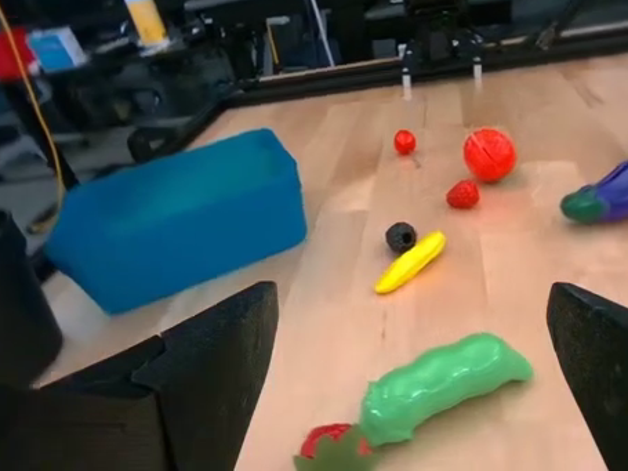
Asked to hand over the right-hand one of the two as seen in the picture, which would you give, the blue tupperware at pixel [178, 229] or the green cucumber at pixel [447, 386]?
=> the green cucumber
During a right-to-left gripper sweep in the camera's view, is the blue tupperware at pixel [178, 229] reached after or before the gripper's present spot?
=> after
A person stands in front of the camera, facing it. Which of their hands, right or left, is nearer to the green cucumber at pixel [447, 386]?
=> left
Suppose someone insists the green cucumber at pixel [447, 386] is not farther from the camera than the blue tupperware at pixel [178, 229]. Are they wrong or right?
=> right
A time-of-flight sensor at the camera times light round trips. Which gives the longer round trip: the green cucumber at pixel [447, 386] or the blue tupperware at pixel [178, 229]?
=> the blue tupperware
